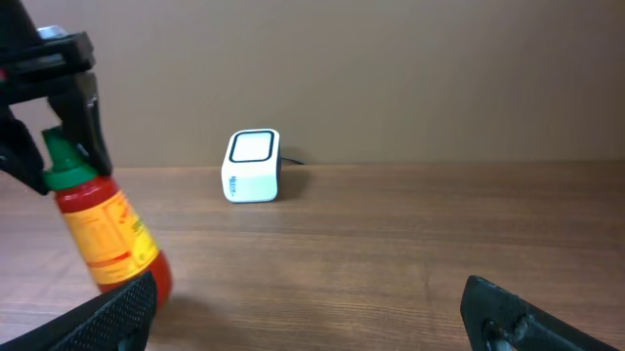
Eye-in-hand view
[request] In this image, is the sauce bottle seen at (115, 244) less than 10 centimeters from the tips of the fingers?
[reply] No
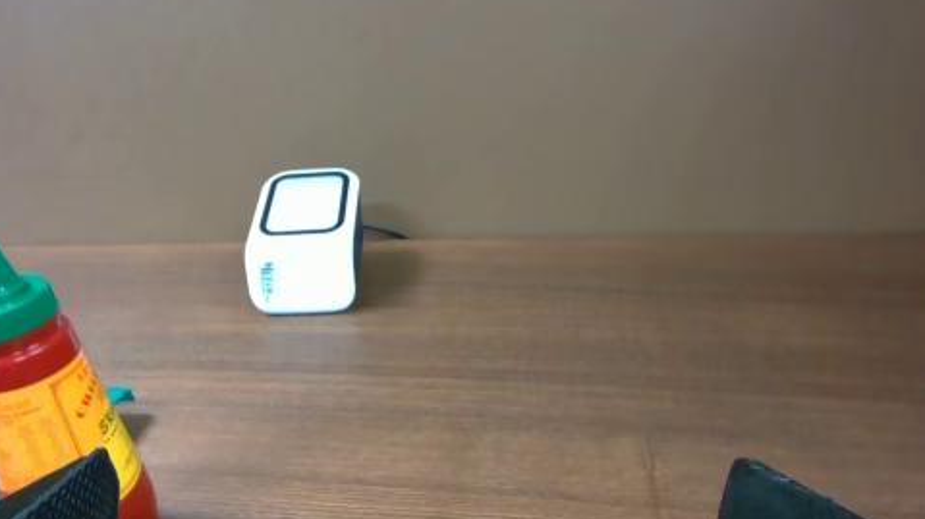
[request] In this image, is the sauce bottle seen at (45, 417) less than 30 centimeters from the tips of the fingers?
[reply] Yes
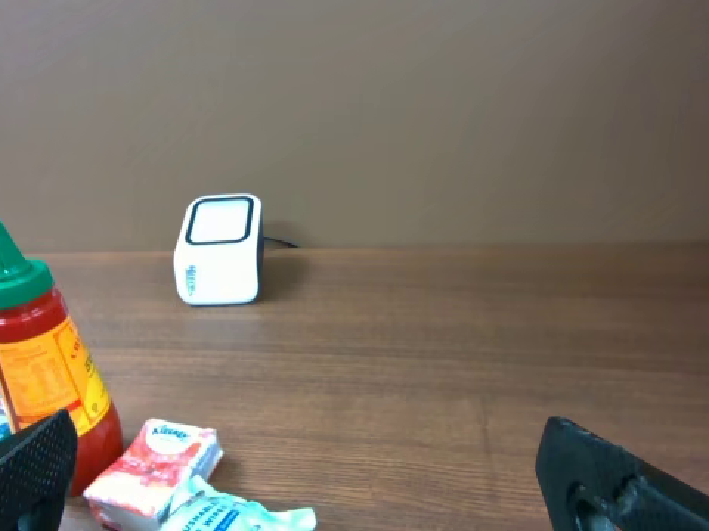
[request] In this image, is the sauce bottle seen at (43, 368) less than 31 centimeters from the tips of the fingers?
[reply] Yes
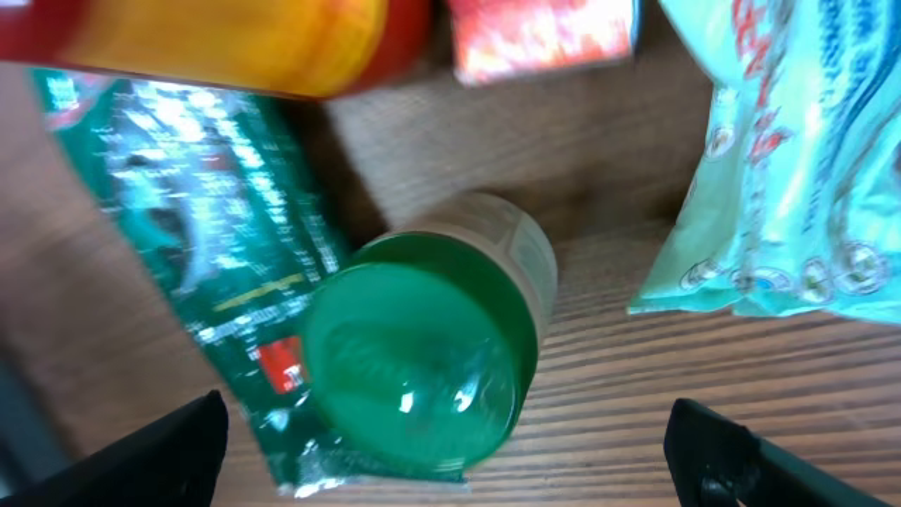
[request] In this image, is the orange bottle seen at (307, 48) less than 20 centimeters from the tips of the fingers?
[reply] Yes
